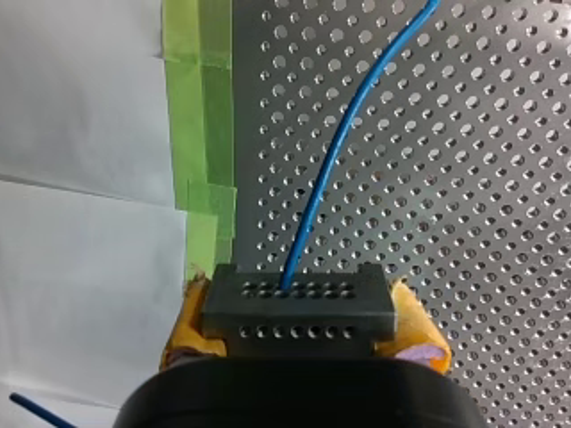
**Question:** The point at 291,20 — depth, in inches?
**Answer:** 15.0 in

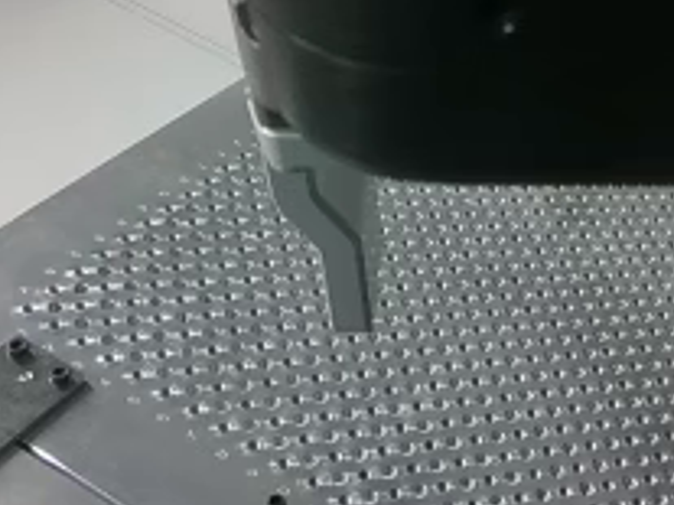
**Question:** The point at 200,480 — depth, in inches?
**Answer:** 21.2 in

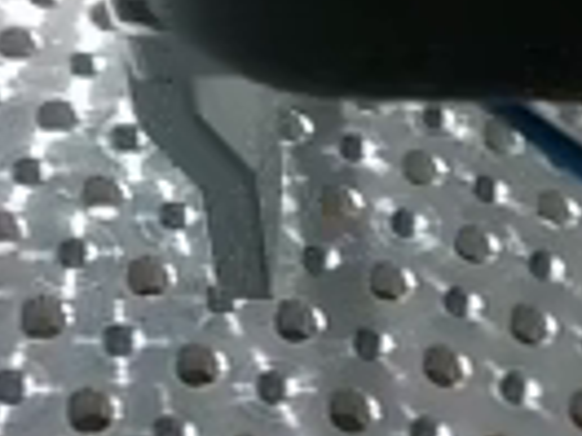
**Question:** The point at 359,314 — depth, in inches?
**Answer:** 9.8 in

